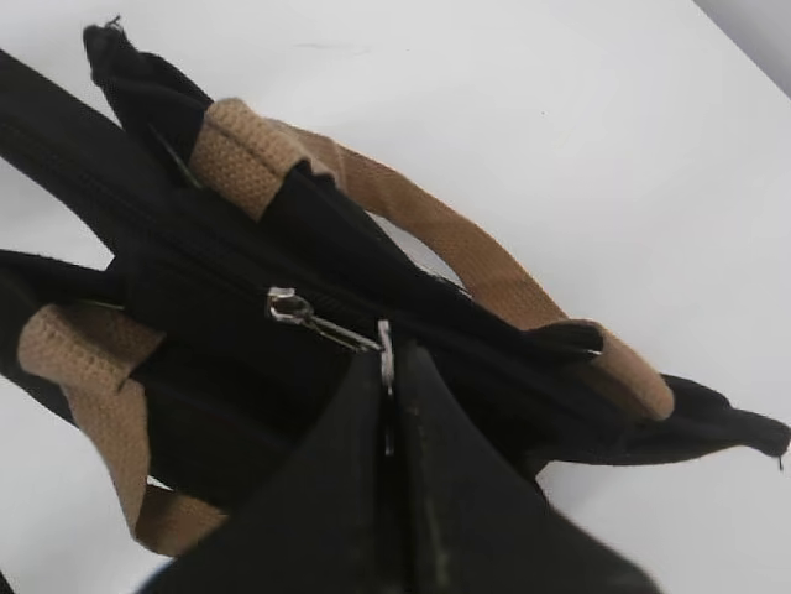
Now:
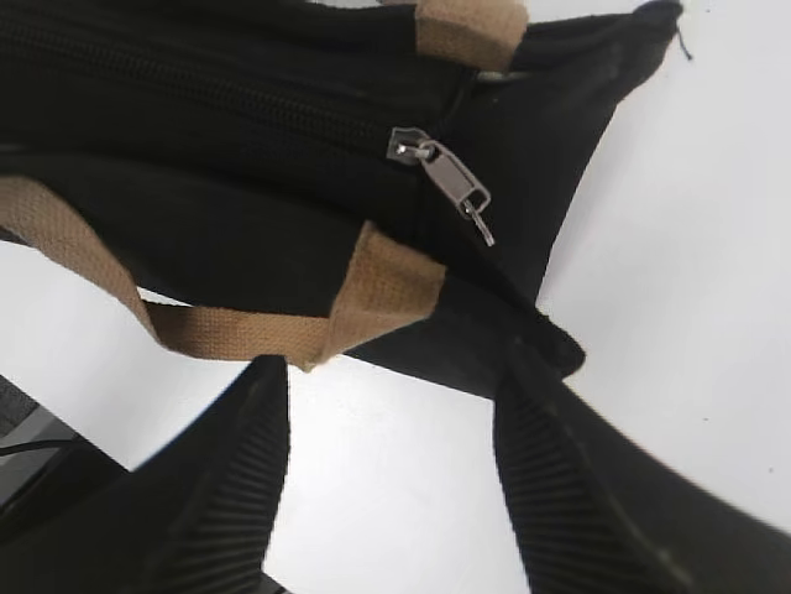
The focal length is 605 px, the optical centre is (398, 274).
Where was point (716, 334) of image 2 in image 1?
out of view
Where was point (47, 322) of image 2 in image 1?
[2, 440]
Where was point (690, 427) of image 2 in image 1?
out of view
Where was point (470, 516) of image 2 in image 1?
out of view
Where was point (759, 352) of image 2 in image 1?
out of view
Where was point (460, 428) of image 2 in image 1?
out of view
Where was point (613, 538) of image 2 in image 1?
on the gripper
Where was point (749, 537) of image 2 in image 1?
on the gripper
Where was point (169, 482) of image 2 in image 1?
on the gripper
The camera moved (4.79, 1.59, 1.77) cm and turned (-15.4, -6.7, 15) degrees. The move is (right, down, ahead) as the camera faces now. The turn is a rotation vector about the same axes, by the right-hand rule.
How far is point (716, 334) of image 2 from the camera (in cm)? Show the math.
In image 1: out of view, so can't triangulate
Depth ≈ 33.0 cm
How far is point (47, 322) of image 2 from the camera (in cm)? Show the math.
In image 1: (2, 440)
Lens distortion: small
Corrected for the turn = (2, 440) rotated by (15.4, 6.7, -15) degrees = (142, 347)
Disparity in x = 142 - 47 = 95 px
Pixels from centre = 142 - 398 = -256 px
Depth = (focal length × move right - pixels from centre × move ahead) / disparity = (605 × 4.79 - (-256) × 1.77) / 95 = (2897.95 - (-453.12)) / 95 = 3351.07 / 95 = 35.3 cm
